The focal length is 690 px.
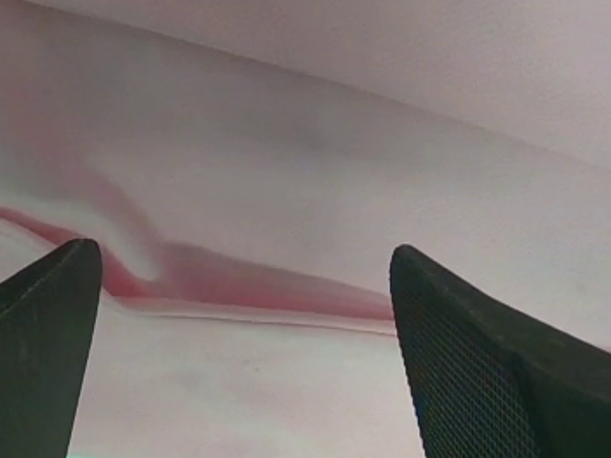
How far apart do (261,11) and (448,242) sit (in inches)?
3.14

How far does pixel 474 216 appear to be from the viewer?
7.26 inches

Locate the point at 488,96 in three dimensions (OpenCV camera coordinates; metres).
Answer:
(0.044, -0.032, 0.167)

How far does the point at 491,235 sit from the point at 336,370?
0.204ft

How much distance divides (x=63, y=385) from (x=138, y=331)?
77 millimetres

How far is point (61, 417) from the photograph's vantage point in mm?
122

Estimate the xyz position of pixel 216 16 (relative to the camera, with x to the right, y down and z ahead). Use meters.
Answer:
(-0.021, -0.050, 0.156)

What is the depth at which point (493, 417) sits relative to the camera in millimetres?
91

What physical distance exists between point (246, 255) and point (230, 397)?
2.03 inches

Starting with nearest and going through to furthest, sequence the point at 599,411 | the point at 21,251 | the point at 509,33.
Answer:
the point at 599,411, the point at 509,33, the point at 21,251

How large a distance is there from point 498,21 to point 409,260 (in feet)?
0.206

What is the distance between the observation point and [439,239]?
18.8 cm

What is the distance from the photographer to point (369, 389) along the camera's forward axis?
0.216m

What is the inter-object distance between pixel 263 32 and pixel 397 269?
2.48 inches

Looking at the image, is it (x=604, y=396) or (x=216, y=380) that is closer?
(x=604, y=396)

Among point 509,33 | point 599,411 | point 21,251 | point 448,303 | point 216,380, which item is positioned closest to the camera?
point 599,411

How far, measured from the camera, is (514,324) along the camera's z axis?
0.101 metres

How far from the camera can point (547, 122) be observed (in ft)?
0.559

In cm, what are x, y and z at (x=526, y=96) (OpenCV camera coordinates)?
(5.3, -3.2, 16.7)

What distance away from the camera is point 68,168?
0.175 metres

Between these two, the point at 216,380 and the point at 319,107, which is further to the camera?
the point at 216,380

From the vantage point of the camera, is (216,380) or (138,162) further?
(216,380)

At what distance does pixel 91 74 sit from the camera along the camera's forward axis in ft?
0.536
